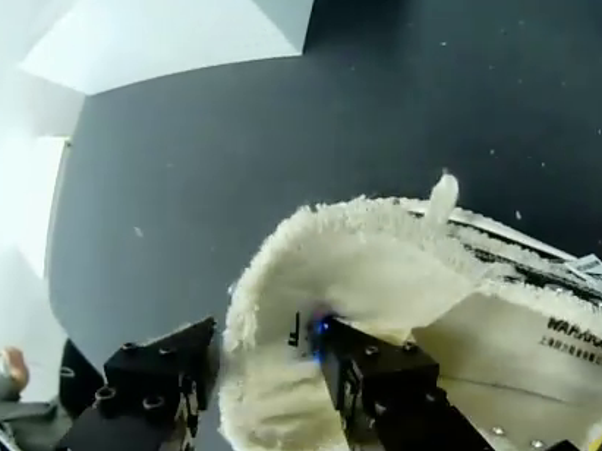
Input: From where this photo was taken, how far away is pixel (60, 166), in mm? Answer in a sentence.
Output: The distance from the camera to pixel (60, 166) is 707 millimeters.
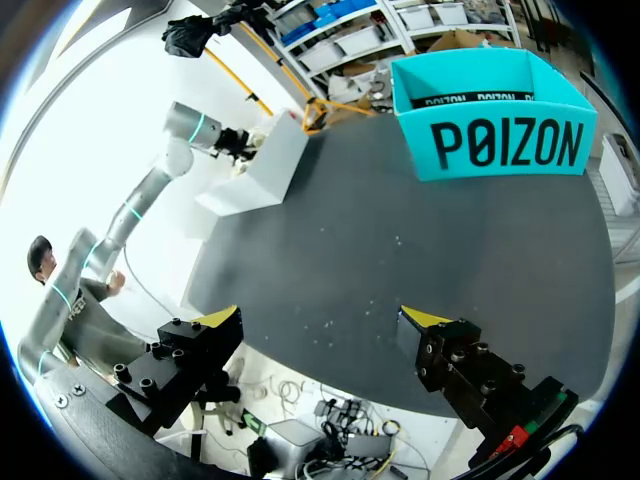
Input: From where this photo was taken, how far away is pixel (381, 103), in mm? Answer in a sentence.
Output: The distance from the camera to pixel (381, 103) is 1473 millimeters.
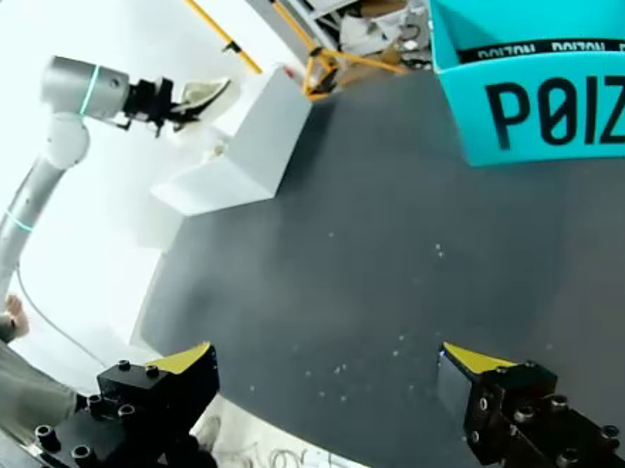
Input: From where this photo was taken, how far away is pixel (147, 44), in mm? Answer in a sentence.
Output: The distance from the camera to pixel (147, 44) is 1423 millimeters.
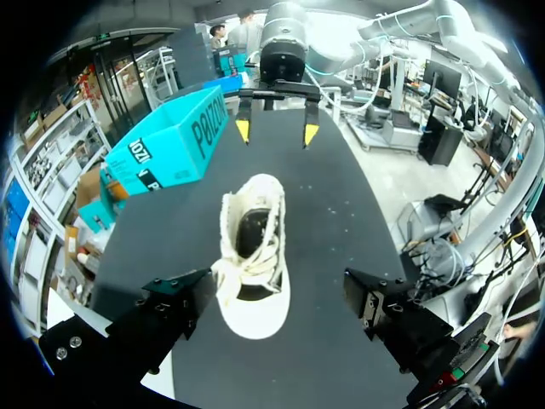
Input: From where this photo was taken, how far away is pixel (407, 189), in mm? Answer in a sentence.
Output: The distance from the camera to pixel (407, 189) is 1342 millimeters.
